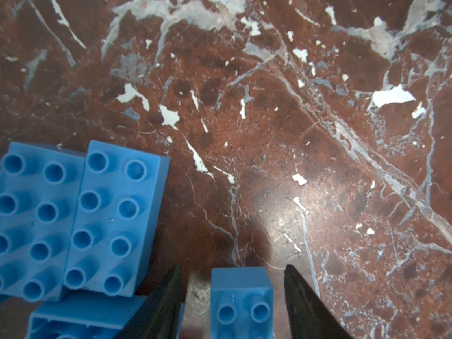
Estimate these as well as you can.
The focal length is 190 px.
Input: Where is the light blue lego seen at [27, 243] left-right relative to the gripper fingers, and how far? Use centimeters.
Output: 9.1 cm to the left.
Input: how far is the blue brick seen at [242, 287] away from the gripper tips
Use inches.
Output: 0.3 in.
